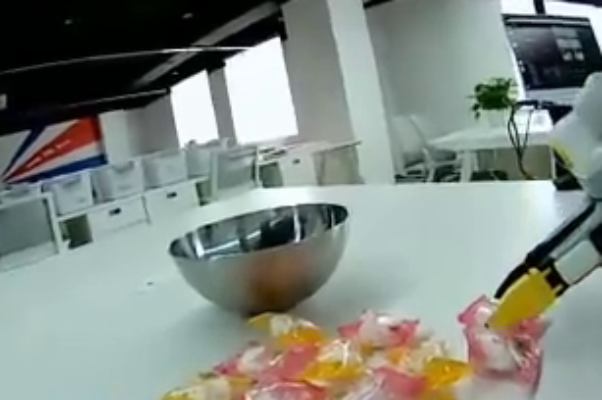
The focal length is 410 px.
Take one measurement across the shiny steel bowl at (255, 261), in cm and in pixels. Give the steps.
Actual size ≈ 15.8 cm
Edge pixels: (184, 278), (344, 246)
Size in the image = √((344 - 184)² + (278 - 246)²) = 163 px
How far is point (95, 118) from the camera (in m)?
5.874
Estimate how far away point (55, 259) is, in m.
0.949
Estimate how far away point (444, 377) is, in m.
0.242
